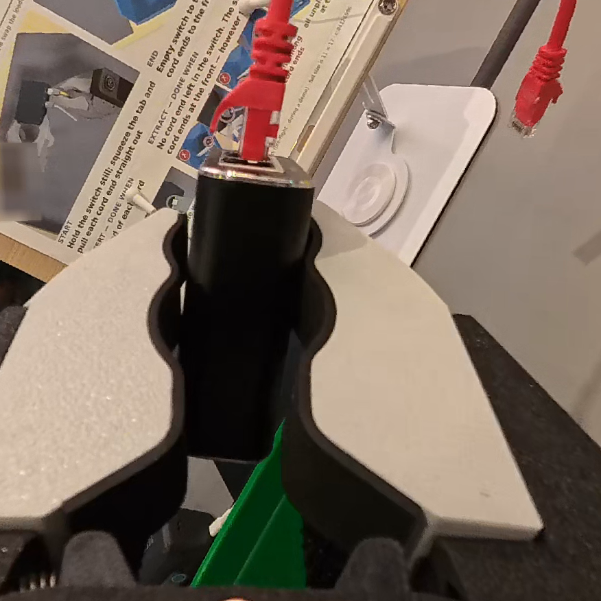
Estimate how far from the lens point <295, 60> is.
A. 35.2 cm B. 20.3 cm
A
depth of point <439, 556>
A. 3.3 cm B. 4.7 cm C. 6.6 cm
C
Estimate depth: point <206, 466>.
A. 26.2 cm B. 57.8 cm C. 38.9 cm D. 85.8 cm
B
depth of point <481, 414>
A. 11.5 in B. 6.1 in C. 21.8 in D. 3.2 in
D
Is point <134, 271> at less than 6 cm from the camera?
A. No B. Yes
A
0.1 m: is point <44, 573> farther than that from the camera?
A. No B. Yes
A
